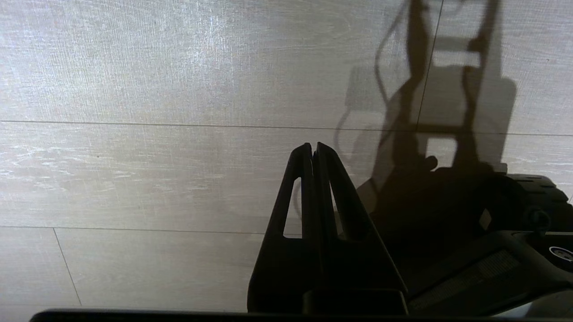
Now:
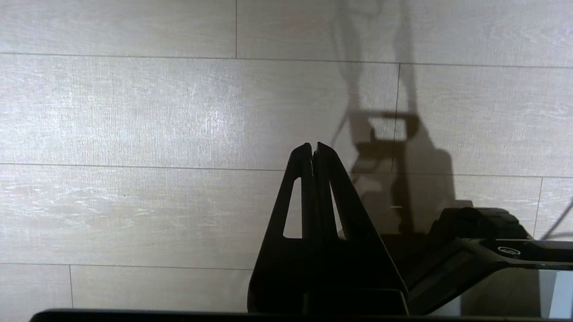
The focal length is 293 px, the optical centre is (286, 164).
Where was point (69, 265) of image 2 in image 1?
[52, 228]
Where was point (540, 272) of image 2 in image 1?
out of view
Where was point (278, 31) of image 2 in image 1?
out of view
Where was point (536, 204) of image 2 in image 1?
out of view
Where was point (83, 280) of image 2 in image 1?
[71, 242]
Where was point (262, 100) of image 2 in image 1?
[256, 36]
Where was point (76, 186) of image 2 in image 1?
[39, 146]
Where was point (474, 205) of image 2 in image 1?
[509, 168]
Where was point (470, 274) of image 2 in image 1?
[514, 290]
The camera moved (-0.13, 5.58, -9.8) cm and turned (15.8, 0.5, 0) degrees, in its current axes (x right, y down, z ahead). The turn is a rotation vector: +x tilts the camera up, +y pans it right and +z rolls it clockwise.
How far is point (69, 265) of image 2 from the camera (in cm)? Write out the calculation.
Match in image 1: (52, 228)
Lens distortion: small
With the camera's turn undone = (52, 228) rotated by (-15.8, -0.5, 0) degrees = (22, 321)
Disparity in y = 321 - 265 = 56 px
Pixels from centre = 321 - 164 = 157 px
Depth = (focal length * move down - pixels from centre * move ahead) / disparity = (293 * 5.58 - 157 * (-9.8)) / 56 = (1634.94 - (-1538.6)) / 56 = 3173.54 / 56 = 56.7 cm
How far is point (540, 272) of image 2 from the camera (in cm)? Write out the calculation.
Match in image 1: out of view, so can't triangulate
Depth by eye ≈ 29.9 cm
